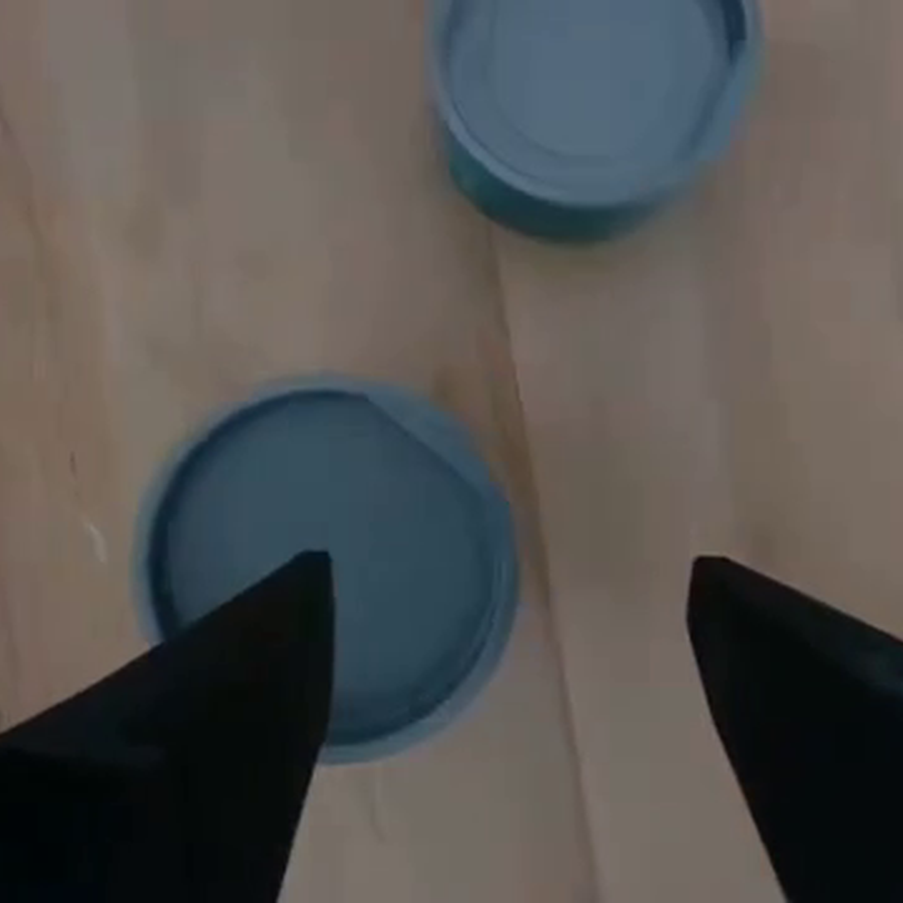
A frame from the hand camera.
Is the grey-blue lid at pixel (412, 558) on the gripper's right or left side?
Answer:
left
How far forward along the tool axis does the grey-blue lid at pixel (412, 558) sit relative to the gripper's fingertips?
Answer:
0.027 m
